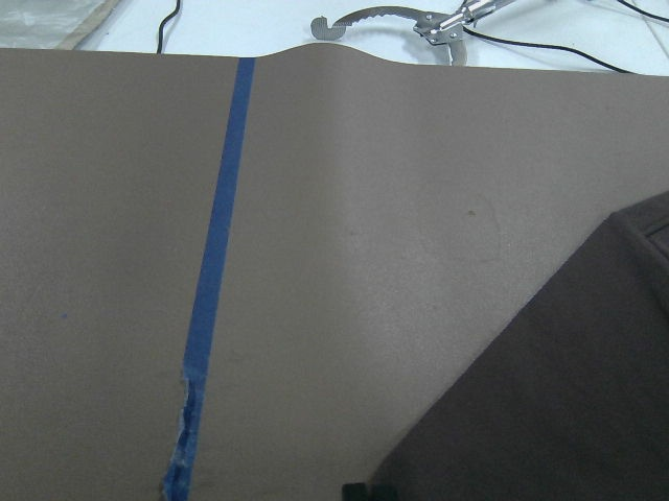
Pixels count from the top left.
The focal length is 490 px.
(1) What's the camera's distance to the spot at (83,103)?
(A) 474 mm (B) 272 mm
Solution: (B) 272 mm
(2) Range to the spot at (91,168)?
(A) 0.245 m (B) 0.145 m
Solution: (A) 0.245 m
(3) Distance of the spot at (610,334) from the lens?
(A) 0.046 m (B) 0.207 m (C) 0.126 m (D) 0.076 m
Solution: (B) 0.207 m
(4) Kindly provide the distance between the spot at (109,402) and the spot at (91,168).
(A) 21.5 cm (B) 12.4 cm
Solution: (B) 12.4 cm
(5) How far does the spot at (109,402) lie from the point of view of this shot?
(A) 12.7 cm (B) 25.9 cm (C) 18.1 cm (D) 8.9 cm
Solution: (C) 18.1 cm
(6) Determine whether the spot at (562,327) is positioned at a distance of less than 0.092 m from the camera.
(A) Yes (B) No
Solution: (B) No
